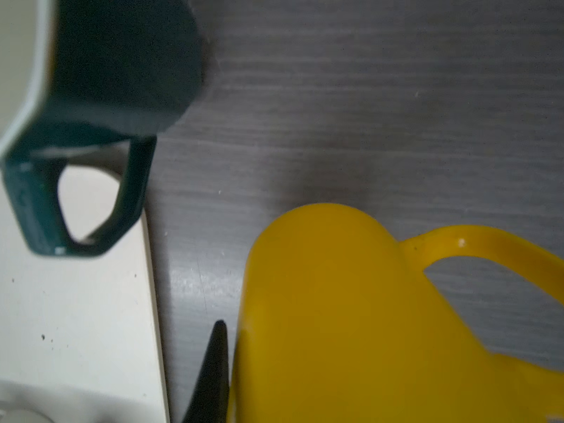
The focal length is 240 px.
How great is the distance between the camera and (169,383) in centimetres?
22.6

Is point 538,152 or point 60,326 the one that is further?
point 60,326

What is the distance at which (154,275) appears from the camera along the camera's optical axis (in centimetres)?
18.8

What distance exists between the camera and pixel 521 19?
13.2cm

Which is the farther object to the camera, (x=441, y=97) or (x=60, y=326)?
(x=60, y=326)

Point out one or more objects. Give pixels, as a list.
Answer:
- yellow mug (333, 311)

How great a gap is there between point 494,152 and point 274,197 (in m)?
0.131

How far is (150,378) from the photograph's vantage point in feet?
0.730

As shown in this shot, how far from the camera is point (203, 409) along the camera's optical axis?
61mm

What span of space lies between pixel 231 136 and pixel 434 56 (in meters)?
0.120

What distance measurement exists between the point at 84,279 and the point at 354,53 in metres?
0.258

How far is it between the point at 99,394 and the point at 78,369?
37 millimetres

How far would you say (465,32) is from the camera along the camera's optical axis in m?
0.134

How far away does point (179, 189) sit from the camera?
16.4 cm

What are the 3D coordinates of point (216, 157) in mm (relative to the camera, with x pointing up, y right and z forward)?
(34, -45, 157)

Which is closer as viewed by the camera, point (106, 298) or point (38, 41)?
point (38, 41)

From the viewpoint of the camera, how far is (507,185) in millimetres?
157

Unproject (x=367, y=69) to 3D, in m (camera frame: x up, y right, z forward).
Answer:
(0.074, 0.047, 0.140)
